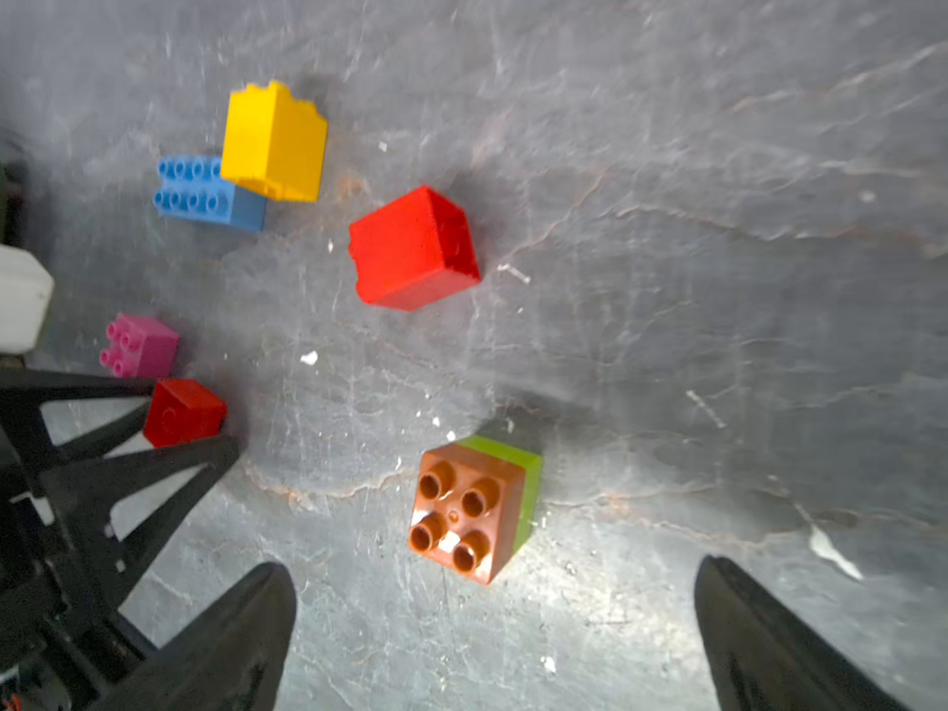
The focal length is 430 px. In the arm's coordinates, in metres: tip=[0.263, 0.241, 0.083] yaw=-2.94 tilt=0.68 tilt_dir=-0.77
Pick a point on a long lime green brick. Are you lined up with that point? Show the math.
Long lime green brick: pixel (504, 453)
Going straight down, the gripper lands at: (579, 496)
Offset right in the image ≈ -0.025 m
Offset up in the image ≈ 0.014 m
Image right, in the arm's axes = (cos(yaw), sin(yaw)) = (cos(-2.94), sin(-2.94)) = (-0.980, -0.200)
Image up, in the arm's axes = (-sin(yaw), cos(yaw)) = (0.200, -0.980)
Move = offset right × image right + offset up × image up = -0.025 × (-0.980, -0.200) + 0.014 × (0.200, -0.980) = (0.027, -0.009) m
New position = tip + move = (0.263, 0.241) + (0.027, -0.009) = (0.290, 0.232) m
Distance to move = √(0.027² + (-0.009)²) = 0.028 m
Lined up (within 0.02 m)? 0.028 ≥ 0.02, so no
